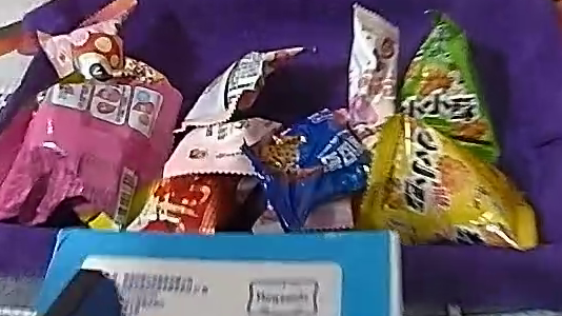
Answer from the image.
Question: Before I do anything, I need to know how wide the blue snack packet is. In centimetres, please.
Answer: 5.4 centimetres

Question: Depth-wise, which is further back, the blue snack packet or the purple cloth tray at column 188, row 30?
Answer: The purple cloth tray

